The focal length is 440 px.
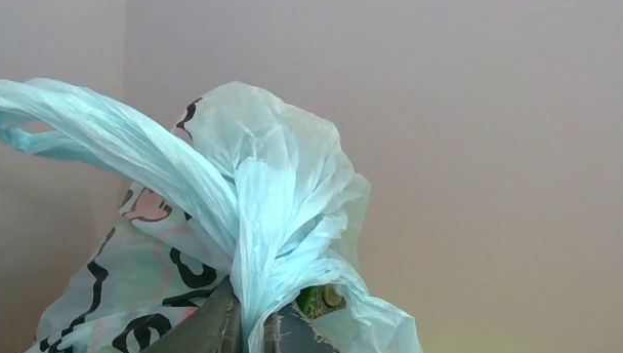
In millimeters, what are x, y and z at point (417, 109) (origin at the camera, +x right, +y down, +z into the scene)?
(88, -56, 381)

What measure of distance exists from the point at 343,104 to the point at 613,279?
353mm

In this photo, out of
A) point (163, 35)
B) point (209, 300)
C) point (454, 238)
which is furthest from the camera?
point (454, 238)

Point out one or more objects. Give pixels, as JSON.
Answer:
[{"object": "knot", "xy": [277, 250]}]

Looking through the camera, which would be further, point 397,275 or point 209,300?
point 397,275

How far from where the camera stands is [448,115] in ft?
1.262

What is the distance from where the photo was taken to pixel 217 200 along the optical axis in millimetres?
128

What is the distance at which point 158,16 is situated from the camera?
1.085 feet

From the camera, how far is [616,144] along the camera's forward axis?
0.397m

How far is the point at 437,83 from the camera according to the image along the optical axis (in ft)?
1.214

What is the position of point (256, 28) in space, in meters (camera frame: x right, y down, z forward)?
(-0.042, -0.112, 0.340)

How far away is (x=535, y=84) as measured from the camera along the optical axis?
370 millimetres

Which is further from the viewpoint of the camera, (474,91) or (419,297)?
(419,297)

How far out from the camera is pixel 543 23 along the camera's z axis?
1.138 feet

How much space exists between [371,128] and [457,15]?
4.21 inches

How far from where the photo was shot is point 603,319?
1.686 feet

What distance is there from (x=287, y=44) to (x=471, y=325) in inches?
15.72

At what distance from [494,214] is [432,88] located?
0.148m
